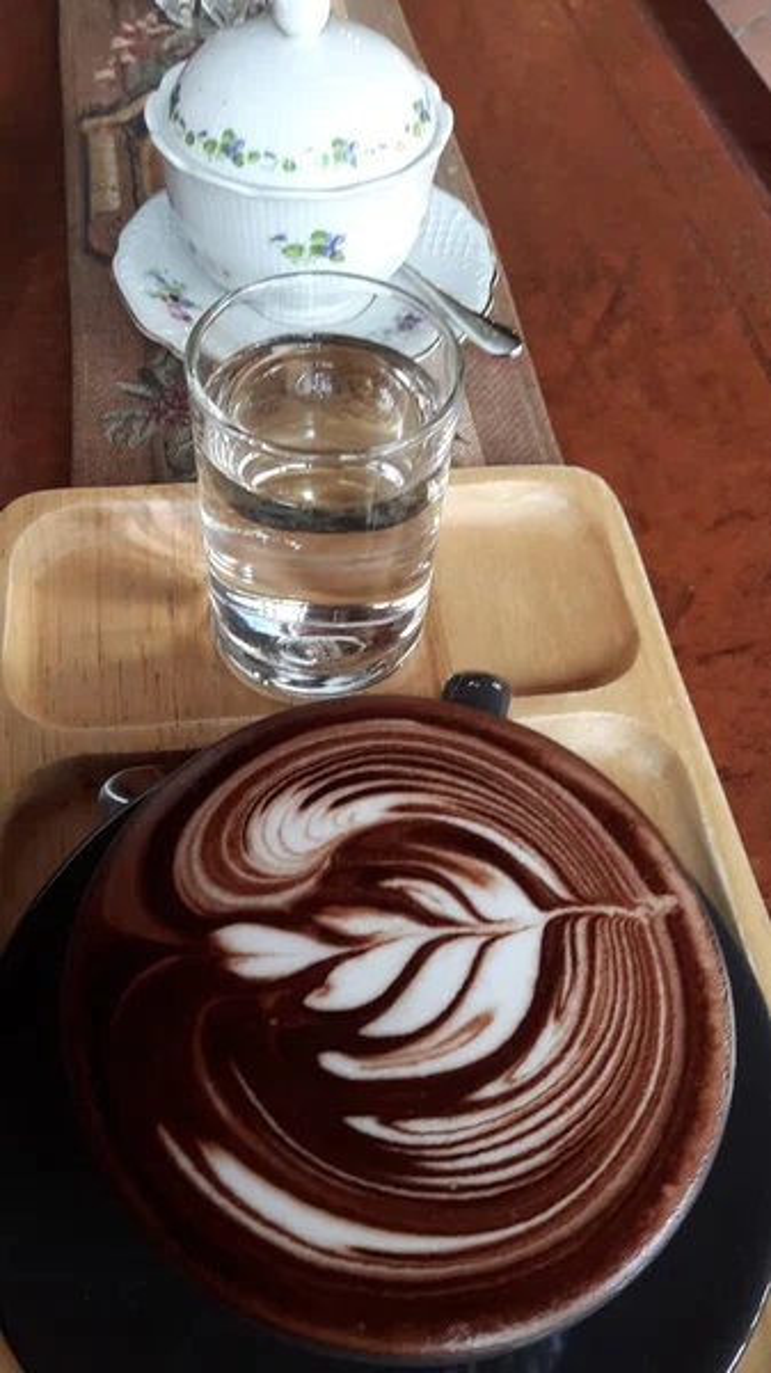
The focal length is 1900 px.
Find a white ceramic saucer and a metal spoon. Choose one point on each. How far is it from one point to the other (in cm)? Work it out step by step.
White ceramic saucer: at (191, 289), depth ~ 72.5 cm
Metal spoon: at (465, 316), depth ~ 70.6 cm
Difference across the image ~ 10.5 cm
Depth difference = 72.5 - 70.6 = 1.9 cm
Total distance = sqrt(difference across the image**2 + depth difference**2) = sqrt(10.5**2 + 1.9**2) = 10.7 cm
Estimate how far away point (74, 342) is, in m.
0.722
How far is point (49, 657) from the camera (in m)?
0.605
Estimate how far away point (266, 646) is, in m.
0.606
